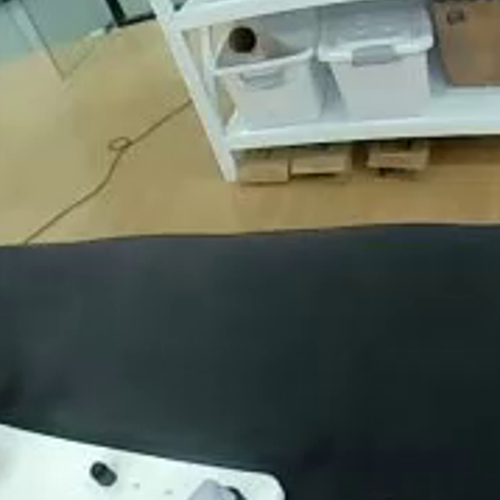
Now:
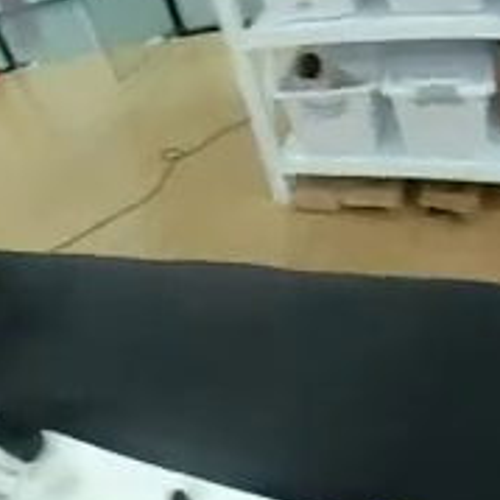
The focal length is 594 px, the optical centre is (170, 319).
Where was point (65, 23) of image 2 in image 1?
[6, 26]
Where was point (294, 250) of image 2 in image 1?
[241, 221]
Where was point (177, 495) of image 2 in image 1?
[97, 468]
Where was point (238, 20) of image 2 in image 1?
[170, 3]
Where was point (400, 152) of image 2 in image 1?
[344, 116]
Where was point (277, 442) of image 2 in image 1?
[198, 405]
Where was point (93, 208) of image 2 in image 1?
[45, 205]
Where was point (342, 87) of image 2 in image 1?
[278, 58]
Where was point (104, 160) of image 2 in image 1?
[54, 157]
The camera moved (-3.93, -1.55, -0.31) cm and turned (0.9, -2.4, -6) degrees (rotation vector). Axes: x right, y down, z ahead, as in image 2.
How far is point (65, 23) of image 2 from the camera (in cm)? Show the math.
Same point in image 1: (6, 26)
Lens distortion: too large to triangulate
Depth by eye: about 383.9 cm
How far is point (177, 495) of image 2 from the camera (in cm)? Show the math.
Same point in image 1: (97, 468)
Lens distortion: too large to triangulate
Depth by eye: about 32.3 cm
